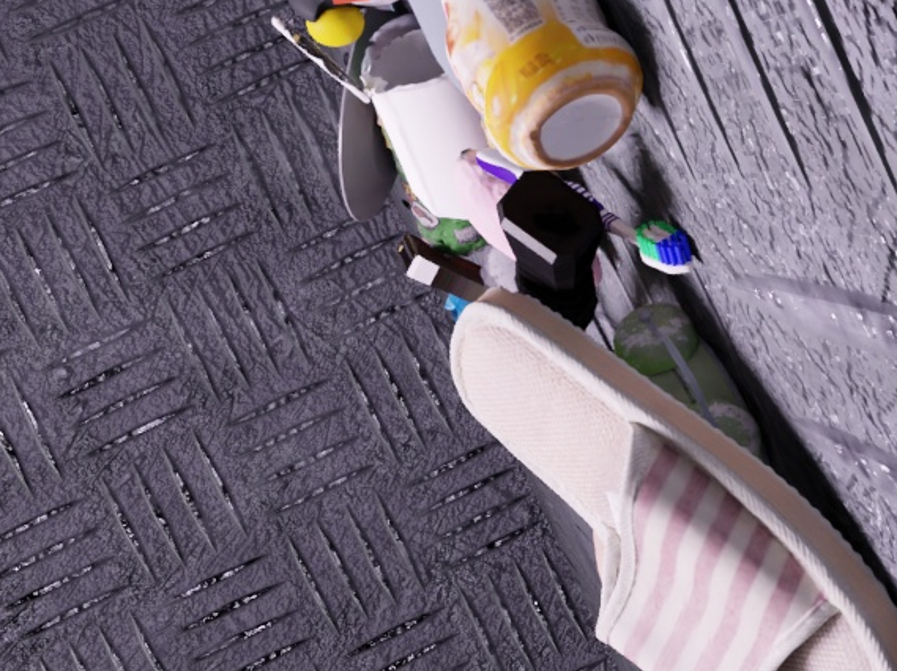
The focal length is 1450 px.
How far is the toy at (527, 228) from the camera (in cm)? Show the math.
Edge pixels: (459, 176), (602, 232)
Actual size across the view ~ 8.4 cm
Size in the image = sqrt((602 - 459)**2 + (232 - 176)**2) = 154 px
Distance from the camera = focal length * actual size / size in the image = 1450 * 8.4 / 154 = 79.1 cm
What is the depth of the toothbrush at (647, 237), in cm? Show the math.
Edge pixels: (471, 163), (696, 260)
Actual size across the view ~ 11.3 cm
Size in the image = sqrt((696 - 471)**2 + (260 - 163)**2) = 245 px
Distance from the camera = focal length * actual size / size in the image = 1450 * 11.3 / 245 = 66.9 cm
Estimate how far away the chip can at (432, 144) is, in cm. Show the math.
Edge pixels: (398, 17), (496, 245)
Actual size across the view ~ 17.2 cm
Size in the image = sqrt((496 - 398)**2 + (245 - 17)**2) = 248 px
Distance from the camera = focal length * actual size / size in the image = 1450 * 17.2 / 248 = 100.6 cm
